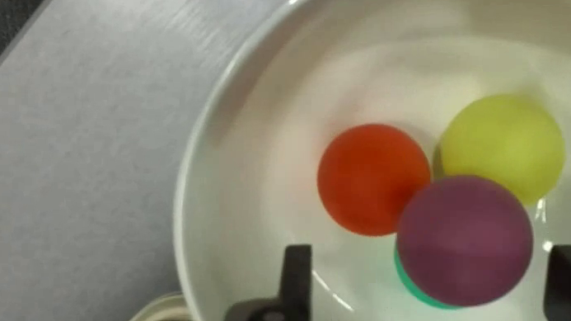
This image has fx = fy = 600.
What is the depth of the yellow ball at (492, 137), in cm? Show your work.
True size ≈ 4.1 cm
Edges: (450, 123), (564, 163)
Apparent size = √((564 − 450)² + (163 − 123)²) = 121 px
Distance from the camera = focal length × true size ÷ apparent size = 600 × 4.1 ÷ 121 = 20.3 cm
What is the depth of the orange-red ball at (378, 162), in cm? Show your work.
True size ≈ 4.1 cm
Edges: (336, 223), (402, 130)
Apparent size = √((402 − 336)² + (223 − 130)²) = 114 px
Distance from the camera = focal length × true size ÷ apparent size = 600 × 4.1 ÷ 114 = 21.6 cm
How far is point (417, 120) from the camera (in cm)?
22.7
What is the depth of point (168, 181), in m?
0.261
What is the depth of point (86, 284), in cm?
28.6
